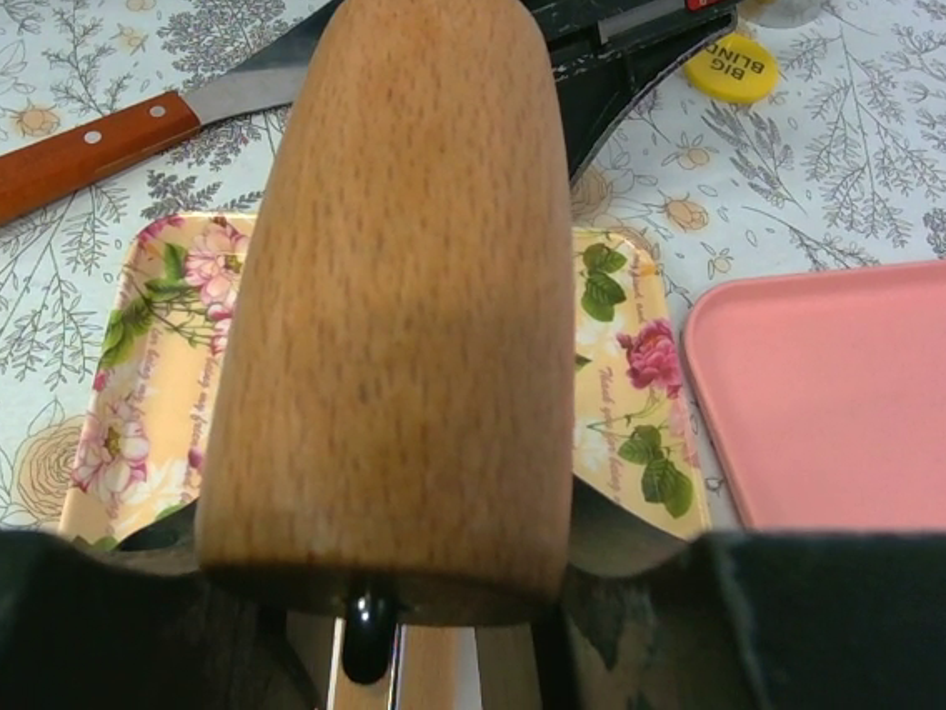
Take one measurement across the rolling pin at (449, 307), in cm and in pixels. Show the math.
Physical size ~ 3.4 cm
Opposite edges: (242, 279), (574, 324)
Size in pixels = sqrt((574 - 242)**2 + (324 - 279)**2) = 335 px
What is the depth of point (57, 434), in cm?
26.0
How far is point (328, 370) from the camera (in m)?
0.06
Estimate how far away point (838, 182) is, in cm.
34.8
